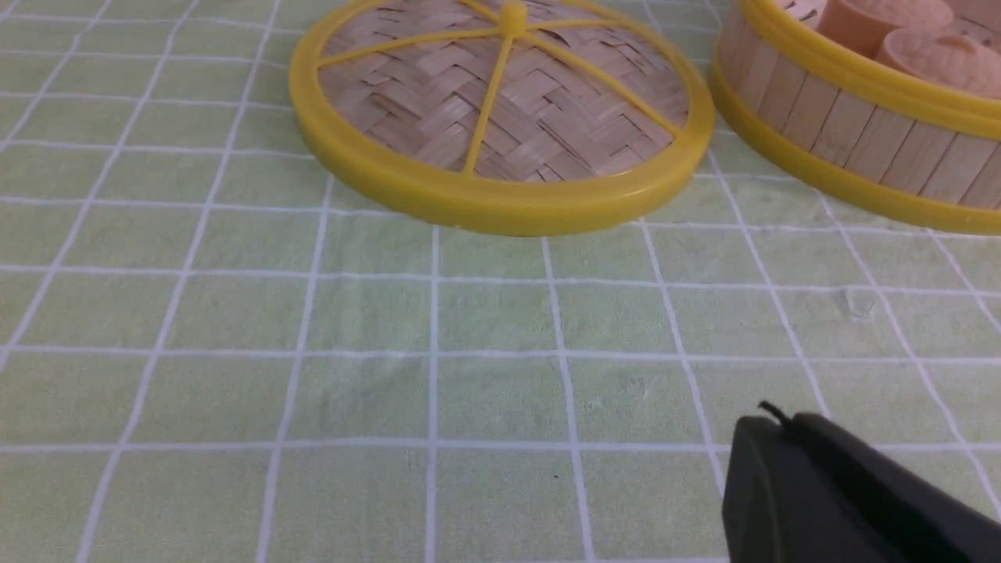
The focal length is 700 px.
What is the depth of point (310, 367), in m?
0.25
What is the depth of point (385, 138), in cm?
31.9
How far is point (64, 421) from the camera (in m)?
0.23
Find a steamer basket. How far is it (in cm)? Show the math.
Pixel: (884, 138)
Opposite edges: (825, 191), (894, 71)
Size in the image = sqrt((894 - 825)**2 + (191 - 71)**2) = 138 px
Physical size ~ 6.6 cm
Distance from the camera = focal length * physical size / size in the image = 700 * 6.6 / 138 = 33.5 cm
